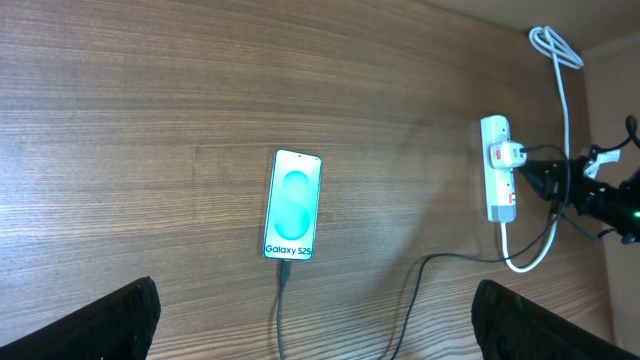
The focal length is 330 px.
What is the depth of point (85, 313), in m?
0.069
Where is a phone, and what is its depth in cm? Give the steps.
Pixel: (294, 193)
Edge pixels: (287, 258), (298, 152)
Apparent size = √((298 − 287)² + (258 − 152)²) = 107 px
Real size ≈ 14.5 cm
Distance from the camera = focal length × real size / apparent size = 330 × 14.5 / 107 = 44.7 cm
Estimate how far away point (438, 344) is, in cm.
53.9
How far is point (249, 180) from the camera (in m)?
0.422
